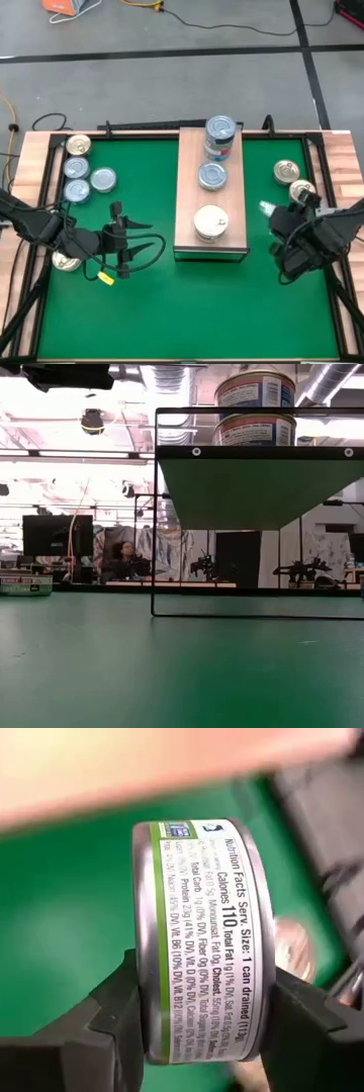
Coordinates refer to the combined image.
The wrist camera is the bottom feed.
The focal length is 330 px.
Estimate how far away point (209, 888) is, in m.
0.083
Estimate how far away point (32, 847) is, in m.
0.273
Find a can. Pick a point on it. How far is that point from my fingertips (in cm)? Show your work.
Where the fingertips would meet: pixel (198, 967), depth ≈ 10.9 cm
Can: pixel (204, 963), depth ≈ 7.8 cm
Forward = object depth - fingertip depth = 7.8 - 10.9 = -3.1 cm
Right of the fingertips ≈ -0.2 cm
Down from the fingertips ≈ -0.6 cm
Straight-line distance = √(forward² + right² + down²) = √((-3.1)² + (-0.2)² + (-0.6)²) = 3.2 cm
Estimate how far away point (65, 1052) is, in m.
0.038
